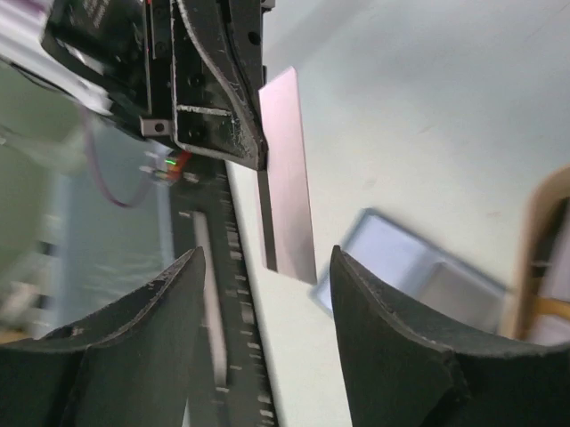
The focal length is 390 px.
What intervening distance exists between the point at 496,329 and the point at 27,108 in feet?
4.315

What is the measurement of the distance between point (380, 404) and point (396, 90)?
36.4 centimetres

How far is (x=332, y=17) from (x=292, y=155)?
41.1cm

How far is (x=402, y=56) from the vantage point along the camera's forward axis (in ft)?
1.338

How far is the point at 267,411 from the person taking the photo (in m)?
0.373

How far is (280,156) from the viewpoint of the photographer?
0.548 feet

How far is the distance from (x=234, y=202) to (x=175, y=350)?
1.312ft

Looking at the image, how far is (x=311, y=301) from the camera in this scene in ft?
1.257

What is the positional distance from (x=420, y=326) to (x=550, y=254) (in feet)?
0.747

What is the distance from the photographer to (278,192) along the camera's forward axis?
0.558ft

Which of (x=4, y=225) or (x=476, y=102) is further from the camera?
(x=4, y=225)

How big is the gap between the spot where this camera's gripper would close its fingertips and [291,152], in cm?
4.4

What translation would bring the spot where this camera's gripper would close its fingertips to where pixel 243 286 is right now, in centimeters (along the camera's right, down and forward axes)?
(-4.1, 6.7, 29.3)

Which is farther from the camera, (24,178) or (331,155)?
(24,178)

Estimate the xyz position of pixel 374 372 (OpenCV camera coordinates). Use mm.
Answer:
(22, 39, 95)

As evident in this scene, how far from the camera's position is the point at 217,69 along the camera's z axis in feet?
0.610

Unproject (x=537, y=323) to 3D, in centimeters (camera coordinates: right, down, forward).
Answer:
(16.1, 7.0, 24.9)

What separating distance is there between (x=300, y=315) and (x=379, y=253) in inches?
4.05

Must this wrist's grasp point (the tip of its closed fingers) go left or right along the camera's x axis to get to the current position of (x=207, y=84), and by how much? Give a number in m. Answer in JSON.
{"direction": "left", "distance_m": 0.036}

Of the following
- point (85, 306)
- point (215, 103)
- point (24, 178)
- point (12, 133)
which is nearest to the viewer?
point (215, 103)

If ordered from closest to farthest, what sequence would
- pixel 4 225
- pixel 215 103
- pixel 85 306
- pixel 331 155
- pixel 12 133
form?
pixel 215 103 → pixel 331 155 → pixel 85 306 → pixel 12 133 → pixel 4 225

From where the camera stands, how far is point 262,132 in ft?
0.578

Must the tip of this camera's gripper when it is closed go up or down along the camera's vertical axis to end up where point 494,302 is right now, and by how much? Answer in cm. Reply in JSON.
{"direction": "down", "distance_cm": 4.8}

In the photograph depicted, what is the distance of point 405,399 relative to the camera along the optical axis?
74 mm

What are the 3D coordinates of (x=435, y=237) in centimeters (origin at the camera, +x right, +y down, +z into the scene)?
(12.6, 2.0, 32.8)

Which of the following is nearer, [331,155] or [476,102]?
[476,102]

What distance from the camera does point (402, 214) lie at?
353 millimetres
